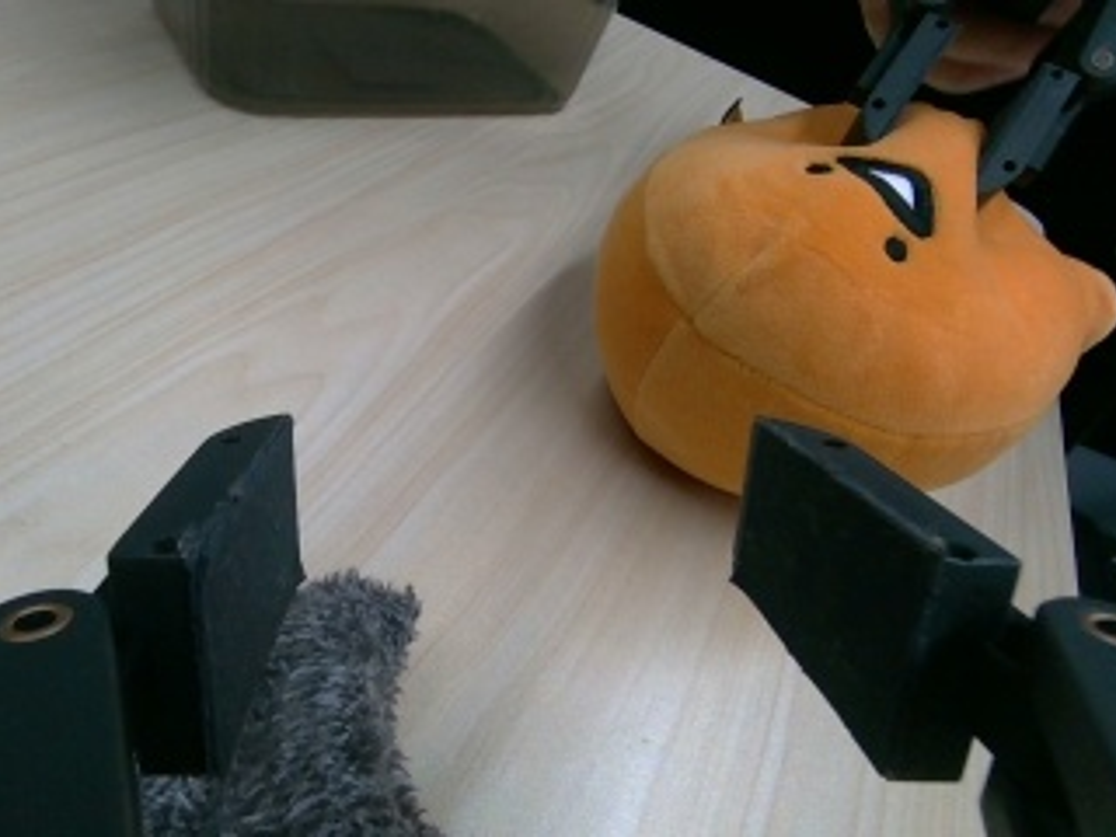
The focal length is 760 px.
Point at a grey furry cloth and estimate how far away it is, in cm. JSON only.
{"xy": [315, 779], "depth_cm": 11.2}
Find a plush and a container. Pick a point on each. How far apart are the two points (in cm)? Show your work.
Plush: pixel (835, 298), depth ≈ 17.8 cm
Container: pixel (287, 57), depth ≈ 30.7 cm
Offset across the image ≈ 19.8 cm
Depth offset = 30.7 − 17.8 = 12.9 cm
Distance = √(offset across the image² + depth offset²) = √(19.8² + 12.9²) = 23.6 cm
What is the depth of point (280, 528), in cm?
9.4
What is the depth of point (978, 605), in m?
0.07
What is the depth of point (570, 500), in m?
0.22
